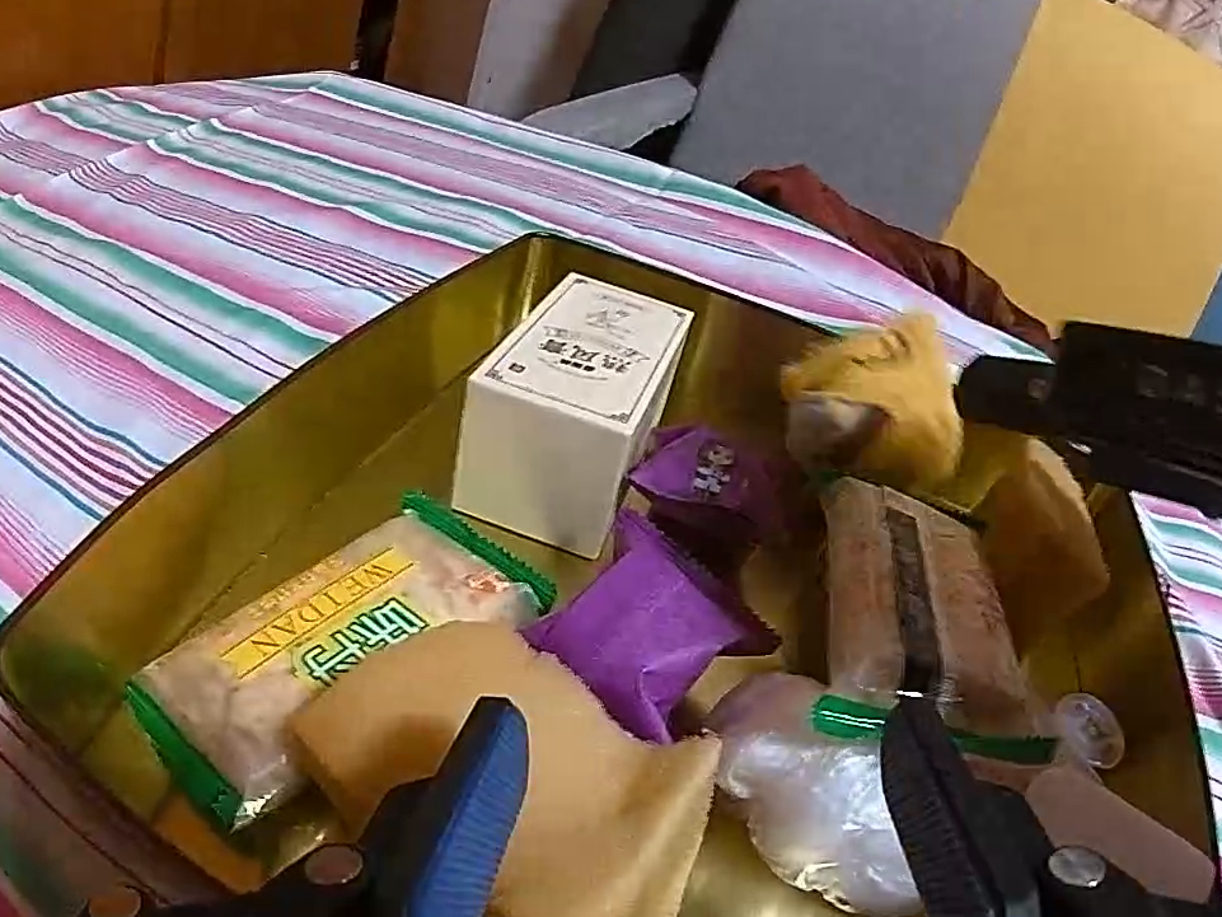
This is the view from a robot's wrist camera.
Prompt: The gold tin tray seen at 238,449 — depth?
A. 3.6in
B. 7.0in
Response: B

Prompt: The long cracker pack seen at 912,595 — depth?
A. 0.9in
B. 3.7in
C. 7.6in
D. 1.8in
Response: C

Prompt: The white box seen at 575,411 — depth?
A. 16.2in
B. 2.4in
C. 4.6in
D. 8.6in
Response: D

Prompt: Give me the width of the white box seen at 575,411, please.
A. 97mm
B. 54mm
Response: B

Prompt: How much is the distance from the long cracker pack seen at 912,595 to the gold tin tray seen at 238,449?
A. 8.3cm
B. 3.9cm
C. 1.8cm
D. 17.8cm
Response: D

